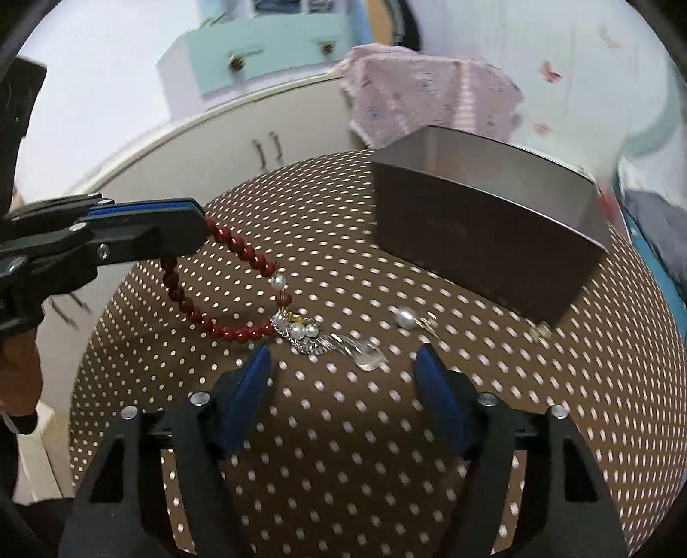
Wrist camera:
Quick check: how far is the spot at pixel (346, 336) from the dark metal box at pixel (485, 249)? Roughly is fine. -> around 9 cm
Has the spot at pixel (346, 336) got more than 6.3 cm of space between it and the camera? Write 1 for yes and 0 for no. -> 1
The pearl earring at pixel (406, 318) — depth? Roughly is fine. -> around 15 cm
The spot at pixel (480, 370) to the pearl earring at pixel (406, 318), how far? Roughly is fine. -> around 5 cm
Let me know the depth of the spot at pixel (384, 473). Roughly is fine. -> around 10 cm
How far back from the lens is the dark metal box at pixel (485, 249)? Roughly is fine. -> around 13 cm
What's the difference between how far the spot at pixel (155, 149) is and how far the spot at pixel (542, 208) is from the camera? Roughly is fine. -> around 38 cm
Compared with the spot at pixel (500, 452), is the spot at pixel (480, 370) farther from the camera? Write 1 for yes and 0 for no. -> 1
